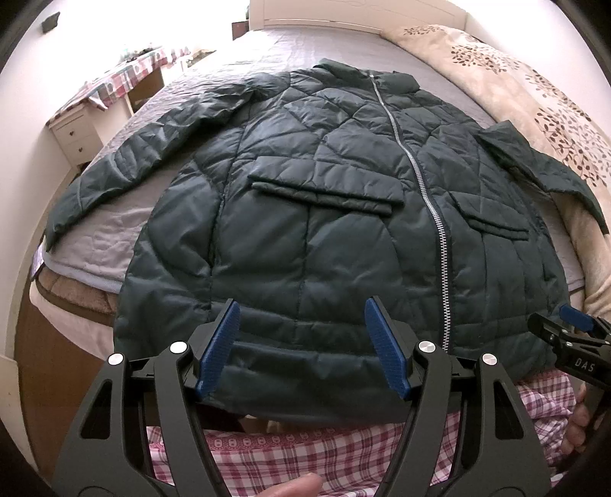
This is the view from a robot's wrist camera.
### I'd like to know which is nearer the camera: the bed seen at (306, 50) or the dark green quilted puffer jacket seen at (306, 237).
The dark green quilted puffer jacket is in front.

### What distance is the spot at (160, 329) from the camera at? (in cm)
Depth: 13.4 cm.

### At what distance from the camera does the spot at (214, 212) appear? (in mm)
Looks like 189 mm.

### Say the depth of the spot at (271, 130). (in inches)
10.2 in, roughly.

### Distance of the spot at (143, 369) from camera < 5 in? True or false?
True.

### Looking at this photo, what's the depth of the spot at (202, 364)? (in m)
Maybe 0.066 m.

